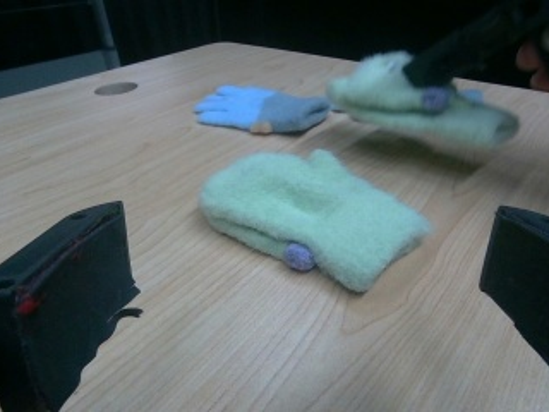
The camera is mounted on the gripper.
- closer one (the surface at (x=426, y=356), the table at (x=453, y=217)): surface at (x=426, y=356)
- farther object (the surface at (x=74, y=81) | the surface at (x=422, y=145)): surface at (x=74, y=81)
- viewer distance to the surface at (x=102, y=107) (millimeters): 390
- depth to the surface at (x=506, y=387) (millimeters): 132
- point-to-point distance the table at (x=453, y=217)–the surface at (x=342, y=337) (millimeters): 109
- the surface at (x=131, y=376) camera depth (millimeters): 139
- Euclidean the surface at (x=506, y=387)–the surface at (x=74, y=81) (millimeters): 533
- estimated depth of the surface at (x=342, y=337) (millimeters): 151
